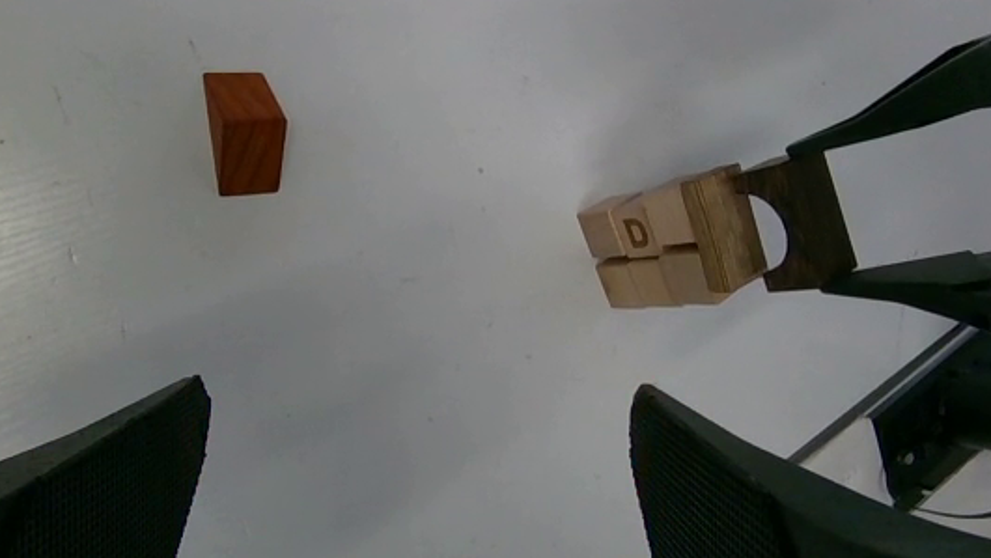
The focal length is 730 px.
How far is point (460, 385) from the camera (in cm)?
41.1
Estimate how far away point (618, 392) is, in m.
0.465
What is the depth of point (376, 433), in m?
0.387
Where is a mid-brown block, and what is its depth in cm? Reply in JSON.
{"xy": [249, 124], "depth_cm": 32.8}
